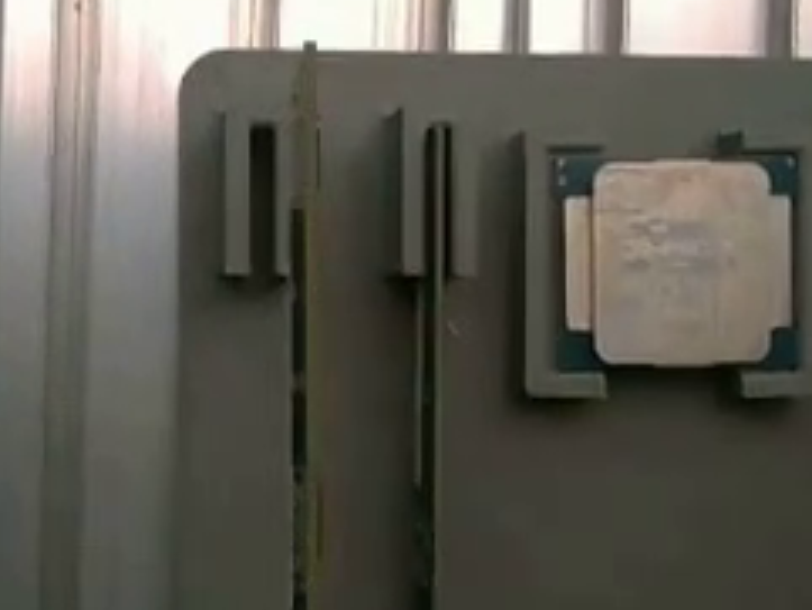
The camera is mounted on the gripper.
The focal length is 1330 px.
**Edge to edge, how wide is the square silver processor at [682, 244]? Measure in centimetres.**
About 5 centimeters

